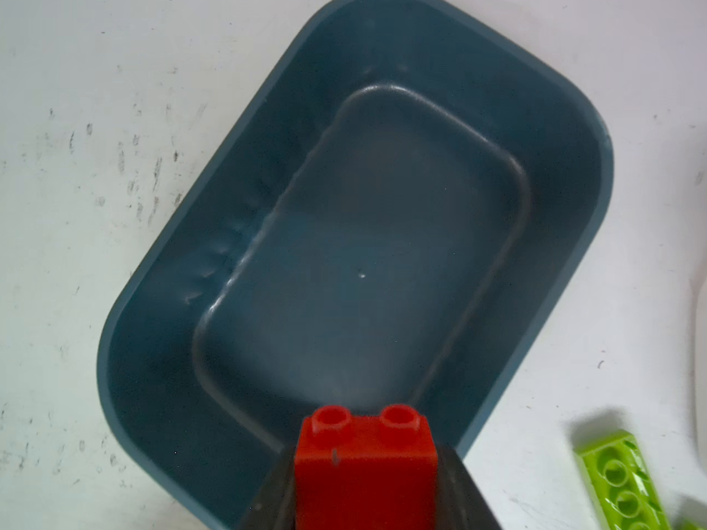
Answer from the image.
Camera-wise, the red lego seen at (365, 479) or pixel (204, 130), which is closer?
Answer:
red lego seen at (365, 479)
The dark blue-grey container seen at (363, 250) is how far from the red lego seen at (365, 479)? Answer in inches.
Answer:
6.3
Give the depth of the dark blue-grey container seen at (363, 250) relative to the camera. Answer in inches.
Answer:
9.1
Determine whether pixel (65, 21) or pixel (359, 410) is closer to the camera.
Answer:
pixel (359, 410)
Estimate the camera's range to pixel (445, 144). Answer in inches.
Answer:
9.0
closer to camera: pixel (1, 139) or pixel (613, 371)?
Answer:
pixel (613, 371)
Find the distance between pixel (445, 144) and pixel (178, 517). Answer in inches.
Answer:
10.6
